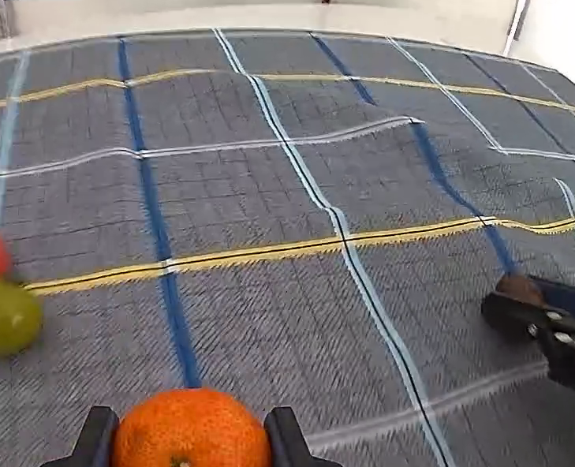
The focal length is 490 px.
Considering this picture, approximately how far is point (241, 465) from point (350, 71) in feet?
1.411

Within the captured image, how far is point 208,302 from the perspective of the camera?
0.240m

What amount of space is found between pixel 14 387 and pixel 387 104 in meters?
0.368

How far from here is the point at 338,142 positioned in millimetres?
361

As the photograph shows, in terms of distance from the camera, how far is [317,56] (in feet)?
1.567

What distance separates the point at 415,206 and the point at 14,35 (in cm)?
59.2

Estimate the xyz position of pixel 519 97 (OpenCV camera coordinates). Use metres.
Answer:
(0.276, -0.163, 0.510)

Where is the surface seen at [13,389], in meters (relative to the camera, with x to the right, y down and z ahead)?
(-0.123, 0.069, 0.186)

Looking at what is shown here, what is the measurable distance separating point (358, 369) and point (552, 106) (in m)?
0.476

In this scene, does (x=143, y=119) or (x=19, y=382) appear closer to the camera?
(x=19, y=382)

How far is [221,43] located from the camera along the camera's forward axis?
1.555 ft

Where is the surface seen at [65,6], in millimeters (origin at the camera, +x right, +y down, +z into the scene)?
(-294, -333, 582)

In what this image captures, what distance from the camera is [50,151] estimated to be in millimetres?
312

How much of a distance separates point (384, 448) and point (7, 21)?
0.687 m

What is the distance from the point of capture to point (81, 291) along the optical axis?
231 millimetres

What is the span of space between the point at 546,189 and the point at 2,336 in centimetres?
37.4

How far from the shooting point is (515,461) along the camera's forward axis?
0.200 m

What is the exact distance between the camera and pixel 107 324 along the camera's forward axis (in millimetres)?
220

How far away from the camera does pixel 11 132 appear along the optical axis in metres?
0.325

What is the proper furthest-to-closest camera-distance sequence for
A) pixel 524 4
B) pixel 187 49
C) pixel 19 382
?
pixel 524 4 → pixel 187 49 → pixel 19 382

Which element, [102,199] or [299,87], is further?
[299,87]

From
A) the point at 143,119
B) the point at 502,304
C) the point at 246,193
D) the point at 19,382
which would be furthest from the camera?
the point at 143,119
